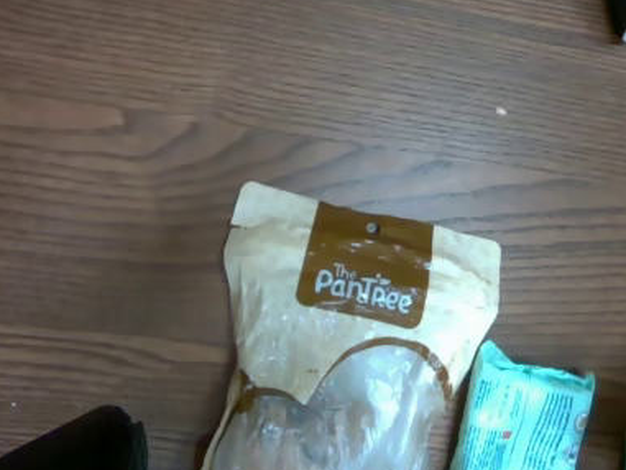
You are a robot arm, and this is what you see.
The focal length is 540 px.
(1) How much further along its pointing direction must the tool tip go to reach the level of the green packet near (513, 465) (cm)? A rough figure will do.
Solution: 15cm
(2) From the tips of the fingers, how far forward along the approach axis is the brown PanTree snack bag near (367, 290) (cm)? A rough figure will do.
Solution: 18cm
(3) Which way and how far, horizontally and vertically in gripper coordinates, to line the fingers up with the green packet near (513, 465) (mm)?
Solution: 70mm to the right / 176mm down
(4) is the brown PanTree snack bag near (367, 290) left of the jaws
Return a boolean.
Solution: True
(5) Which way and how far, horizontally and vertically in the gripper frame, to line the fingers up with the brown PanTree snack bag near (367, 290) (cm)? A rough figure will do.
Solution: 1cm to the left / 7cm down
